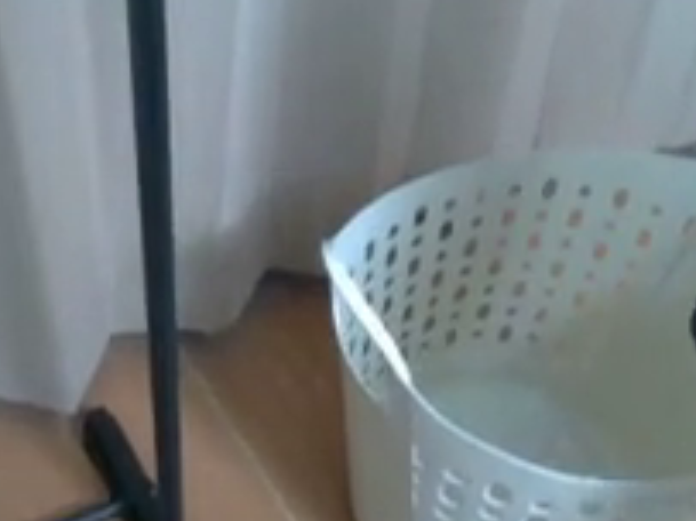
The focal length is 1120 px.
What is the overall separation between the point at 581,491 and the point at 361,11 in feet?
1.66

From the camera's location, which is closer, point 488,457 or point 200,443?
point 488,457

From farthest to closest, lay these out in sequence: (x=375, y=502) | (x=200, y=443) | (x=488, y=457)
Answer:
(x=200, y=443)
(x=375, y=502)
(x=488, y=457)

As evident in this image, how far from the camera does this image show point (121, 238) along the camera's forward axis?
1156 mm

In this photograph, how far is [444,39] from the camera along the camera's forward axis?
1197 millimetres

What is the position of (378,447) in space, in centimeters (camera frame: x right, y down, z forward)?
(2.4, 16.0, 96.0)

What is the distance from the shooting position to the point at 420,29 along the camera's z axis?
1.16 metres

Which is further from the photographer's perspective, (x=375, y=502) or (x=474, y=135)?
(x=474, y=135)

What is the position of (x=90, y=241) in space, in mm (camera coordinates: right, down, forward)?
(-262, -19, 1121)

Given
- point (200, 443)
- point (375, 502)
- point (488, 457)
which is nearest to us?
point (488, 457)

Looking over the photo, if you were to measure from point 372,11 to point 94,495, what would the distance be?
567 millimetres

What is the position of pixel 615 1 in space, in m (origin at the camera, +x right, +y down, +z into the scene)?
(0.293, -0.288, 1.320)

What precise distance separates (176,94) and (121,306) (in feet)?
1.03

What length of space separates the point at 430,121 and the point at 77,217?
16.59 inches

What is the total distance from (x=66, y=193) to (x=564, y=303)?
0.53 metres

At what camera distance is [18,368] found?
3.811 ft

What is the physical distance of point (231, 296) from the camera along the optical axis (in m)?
1.27

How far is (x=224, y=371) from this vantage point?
1303 mm

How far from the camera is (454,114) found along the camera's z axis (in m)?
1.29

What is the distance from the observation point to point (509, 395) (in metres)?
1.26

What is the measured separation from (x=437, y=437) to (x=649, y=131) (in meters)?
0.83

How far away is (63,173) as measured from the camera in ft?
3.34
